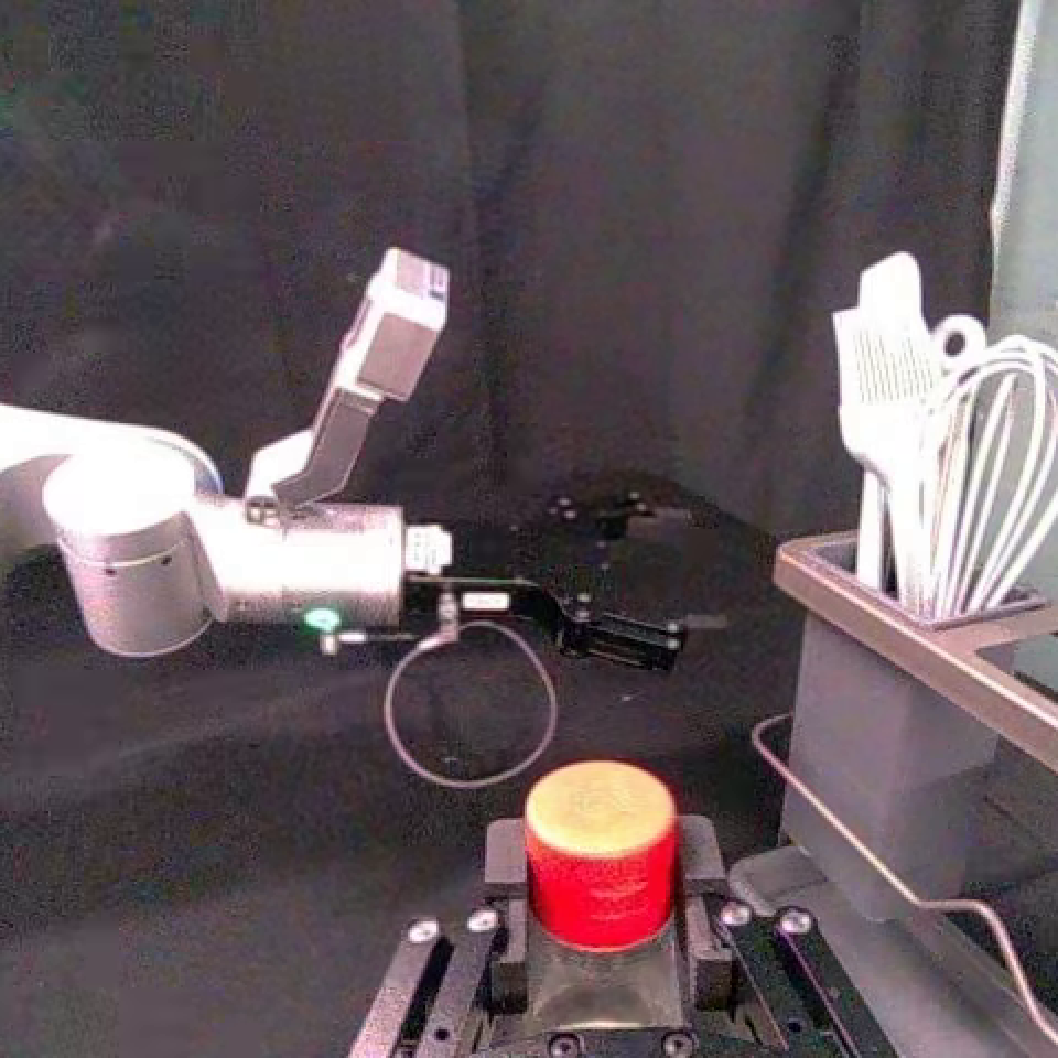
Would you mind estimating how wide the red cap is? I need it in mm. Answer: That'd be about 23 millimetres.
In this picture, how far from the camera is the red cap? I need it in mm. Answer: The depth is 127 millimetres.
